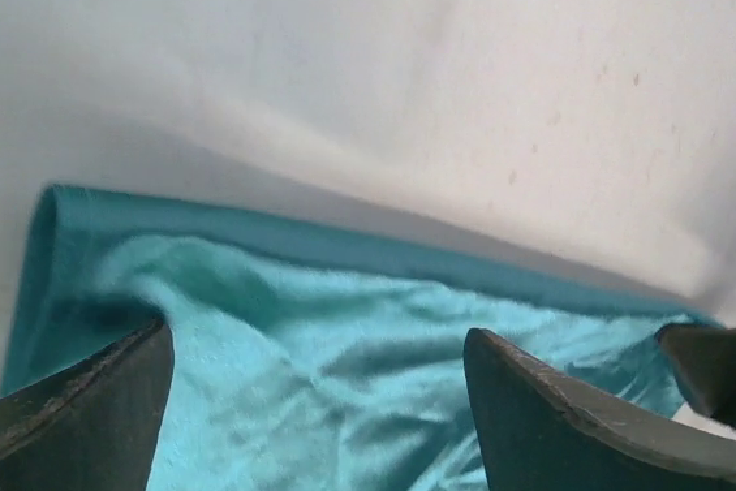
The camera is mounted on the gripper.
I'd like the distance from the camera to the shiny teal satin napkin near (x=317, y=486). (Unit: cm)
22cm

